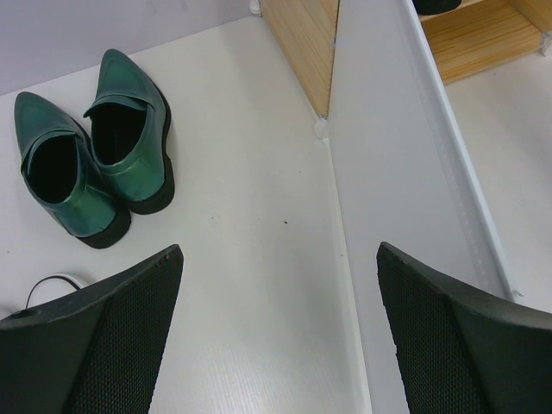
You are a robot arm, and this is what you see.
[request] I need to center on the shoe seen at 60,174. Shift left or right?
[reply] Left, no doubt.
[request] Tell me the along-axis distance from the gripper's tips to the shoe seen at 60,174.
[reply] 239 mm.
